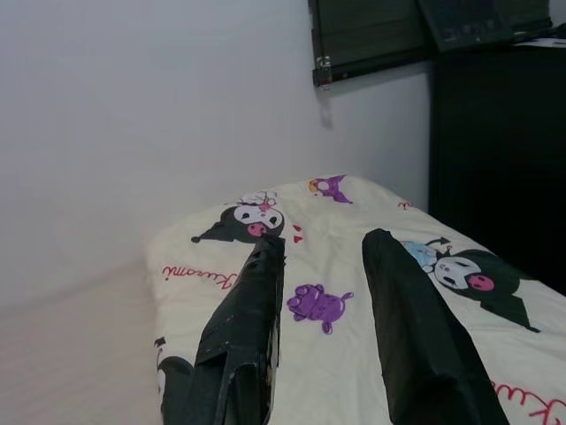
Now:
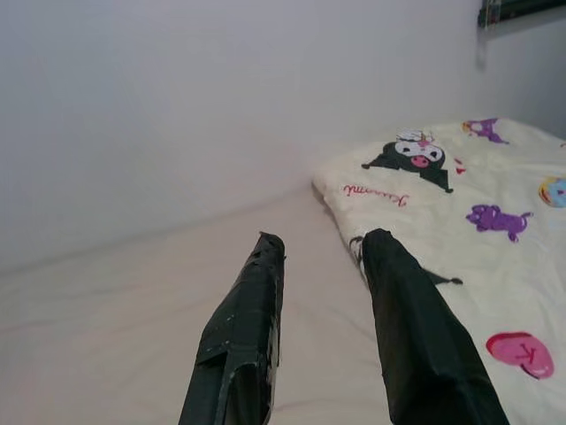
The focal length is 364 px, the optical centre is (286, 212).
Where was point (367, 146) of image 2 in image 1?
[205, 212]
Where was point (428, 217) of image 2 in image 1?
hidden
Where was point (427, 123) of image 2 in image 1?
[275, 183]
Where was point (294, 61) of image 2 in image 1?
[107, 124]
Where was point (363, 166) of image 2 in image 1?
[193, 239]
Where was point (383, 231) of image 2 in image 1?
on the gripper
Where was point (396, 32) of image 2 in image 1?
[227, 91]
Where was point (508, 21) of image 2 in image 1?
[341, 82]
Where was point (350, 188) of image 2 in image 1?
[170, 269]
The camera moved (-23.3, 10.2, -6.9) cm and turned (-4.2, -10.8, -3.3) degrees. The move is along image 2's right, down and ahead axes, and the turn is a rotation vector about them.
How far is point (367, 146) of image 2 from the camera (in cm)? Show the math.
Match in image 1: (205, 212)
Lens distortion: small
Without the rotation = (205, 212) rotated by (4.2, 10.8, 3.3) degrees = (276, 183)
Shift in x = 276 - 367 = -91 px
Pixels from centre = 276 - 286 = -10 px
Depth = (focal length × move right - pixels from centre × move ahead) / shift = (364 × (-23.3) - (-10) × (-6.9)) / (-91) = (-8481.2 - 69) / (-91) = -8550.2 / (-91) = 94.0 cm
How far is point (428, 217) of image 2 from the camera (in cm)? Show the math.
Match in image 1: hidden, so can't triangulate
Depth by eye ≈ 71.5 cm
